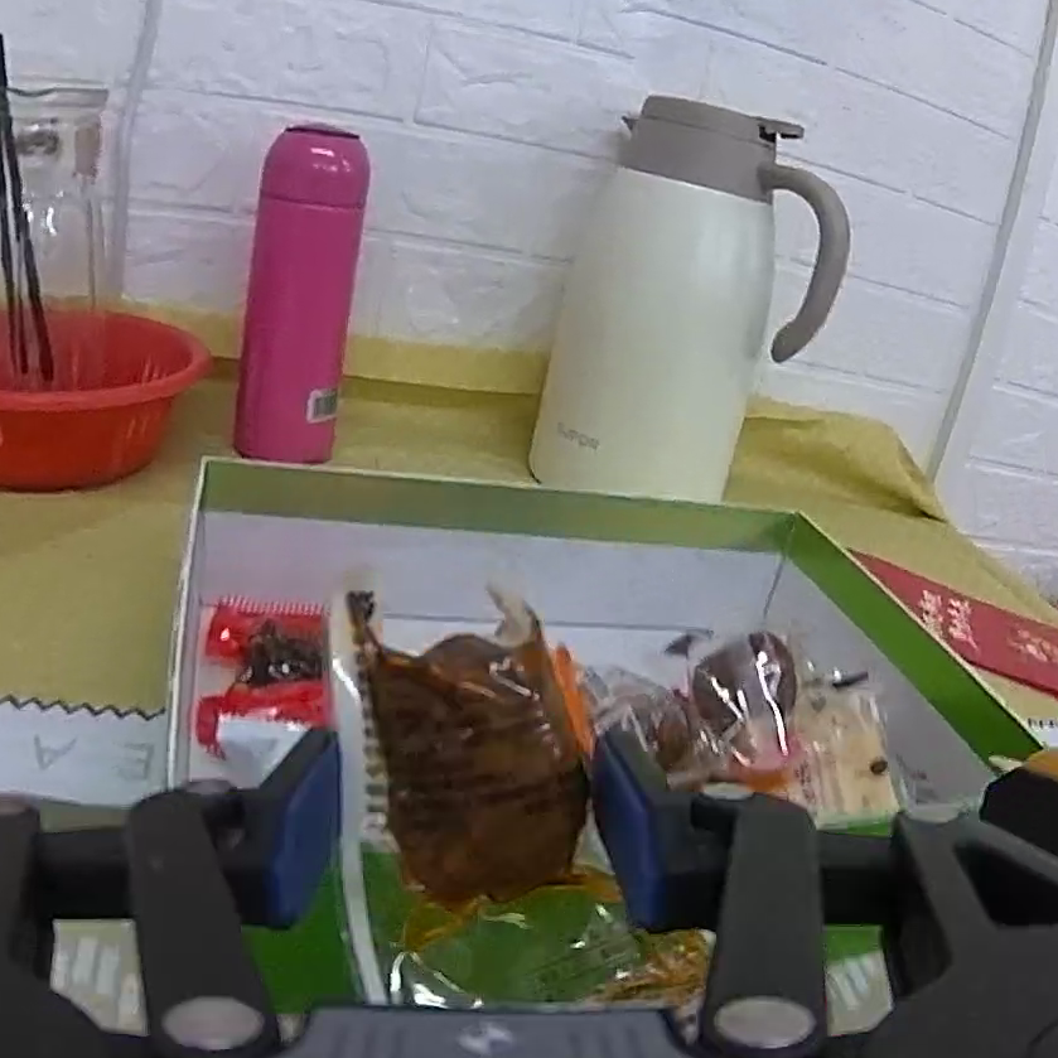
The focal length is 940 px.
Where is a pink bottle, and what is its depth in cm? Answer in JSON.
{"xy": [295, 293], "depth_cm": 50.9}
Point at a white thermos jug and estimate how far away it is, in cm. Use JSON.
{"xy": [674, 305], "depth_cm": 52.6}
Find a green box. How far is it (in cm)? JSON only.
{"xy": [882, 621], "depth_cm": 36.8}
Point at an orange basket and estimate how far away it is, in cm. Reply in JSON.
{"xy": [49, 406], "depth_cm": 40.4}
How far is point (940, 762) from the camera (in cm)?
32.0
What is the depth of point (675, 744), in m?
0.289
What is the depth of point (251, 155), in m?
0.548
